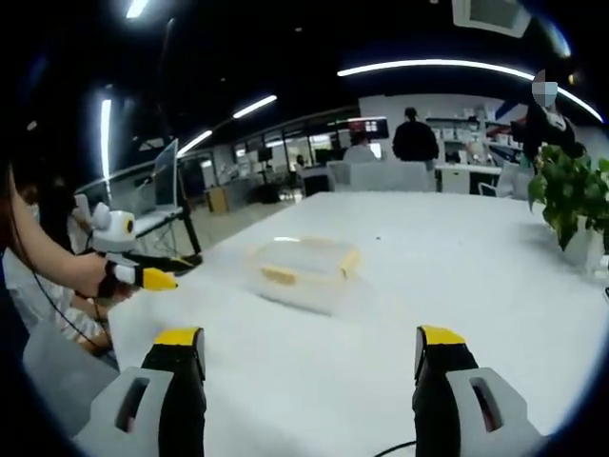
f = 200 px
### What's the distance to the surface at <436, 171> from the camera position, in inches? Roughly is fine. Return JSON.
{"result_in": 87}

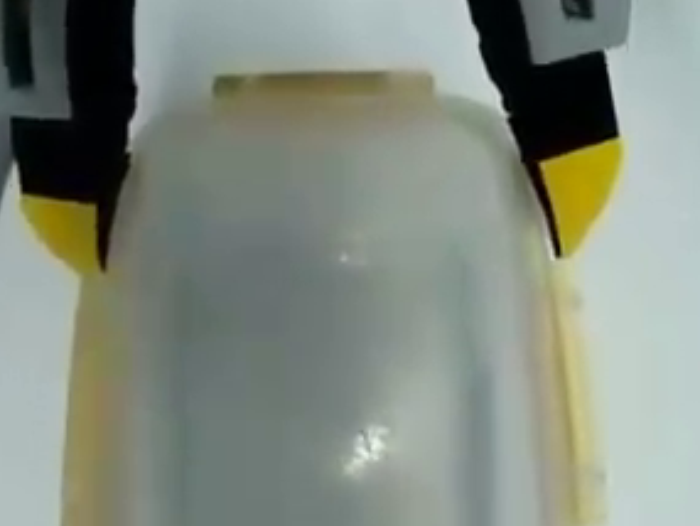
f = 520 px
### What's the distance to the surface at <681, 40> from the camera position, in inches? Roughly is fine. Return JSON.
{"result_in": 12}

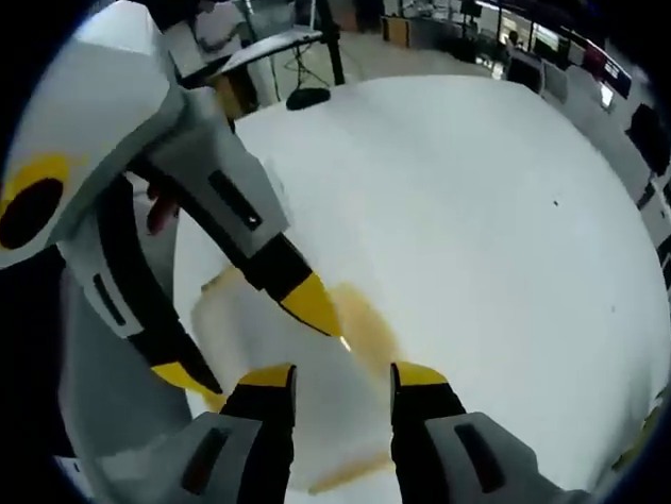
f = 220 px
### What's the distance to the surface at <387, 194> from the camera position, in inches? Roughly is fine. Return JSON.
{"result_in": 11}

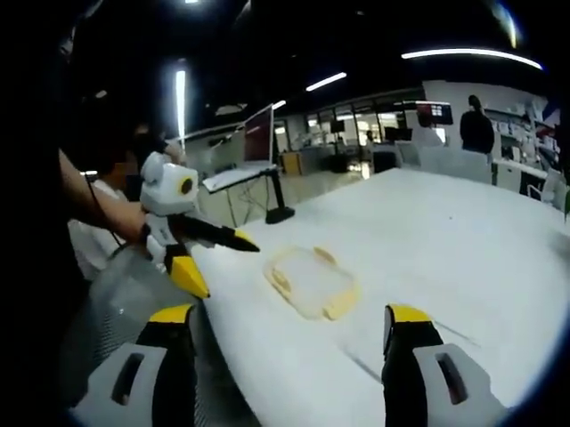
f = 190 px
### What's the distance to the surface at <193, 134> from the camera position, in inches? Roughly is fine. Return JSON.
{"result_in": 182}

